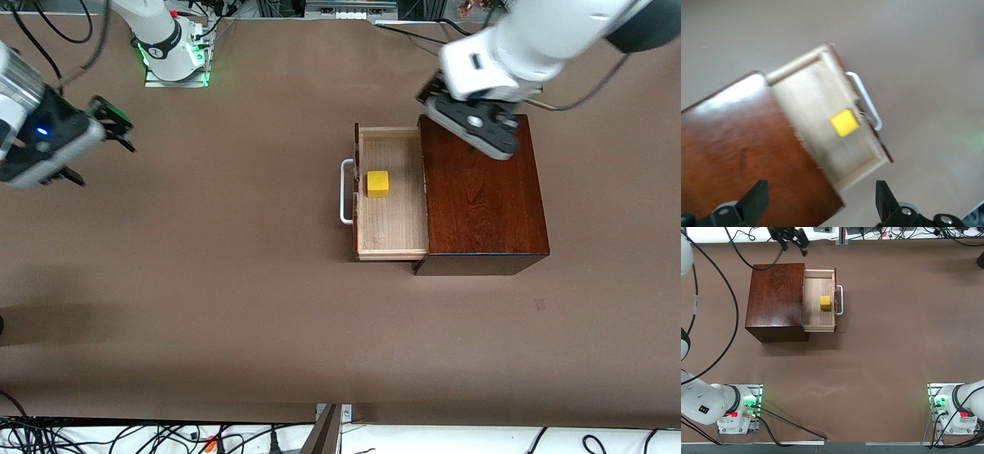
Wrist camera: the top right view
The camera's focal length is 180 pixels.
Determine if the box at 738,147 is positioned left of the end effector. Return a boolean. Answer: true
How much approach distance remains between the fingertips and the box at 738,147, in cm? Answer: approximately 18.4 centimeters
